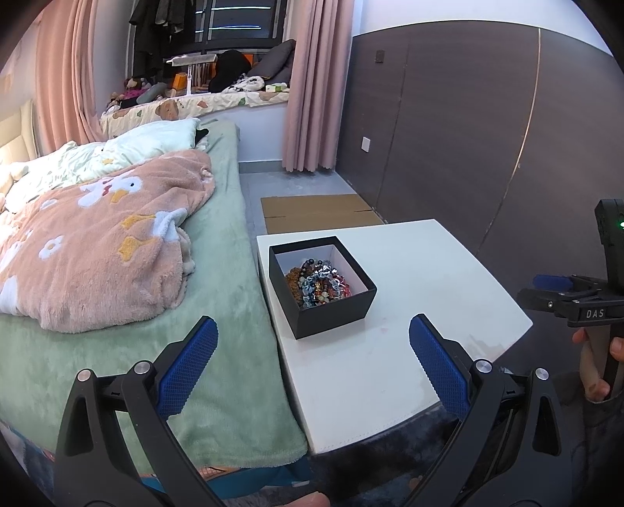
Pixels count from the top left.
Estimate the distance from the camera to the bed at 224,273. Answer in inches. The z-distance from the camera to the bed at 224,273 is 14.3 in.
Guess how far the surface at 359,89 is from the lens. Answer in inches. The estimated depth of the surface at 359,89 from the camera is 55.1 in.
What's the spatial distance between the surface at 359,89 and the bed at 224,273, in inches? From the surface at 359,89 to the bed at 224,273 it is 64.4 in.
How much is the distance from the surface at 247,341 to the surface at 253,74, in inches? As the crow flies, the surface at 247,341 to the surface at 253,74 is 84.0 in.
Depth-wise, which is further back, the surface at 247,341 or the surface at 319,59? Comparing the surface at 247,341 with the surface at 319,59, the object at greater depth is the surface at 319,59.
